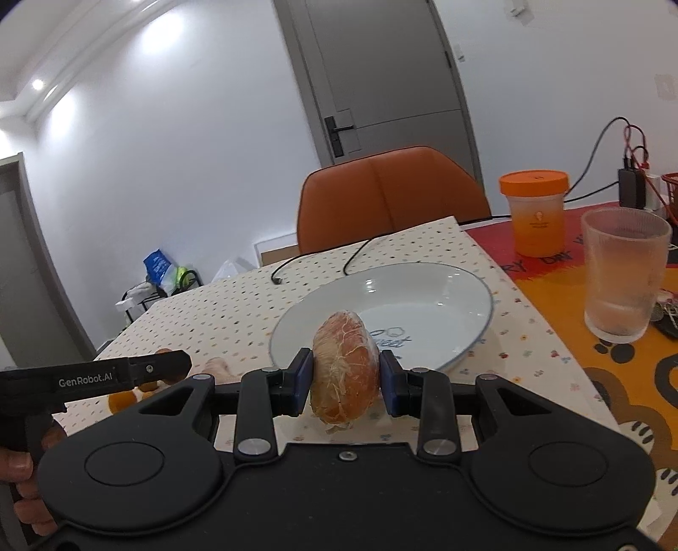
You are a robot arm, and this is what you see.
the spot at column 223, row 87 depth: 146.9cm
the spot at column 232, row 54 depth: 138.3cm
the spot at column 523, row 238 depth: 37.5cm
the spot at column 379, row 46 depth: 136.8cm
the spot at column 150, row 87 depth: 143.0cm
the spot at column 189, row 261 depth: 190.2cm
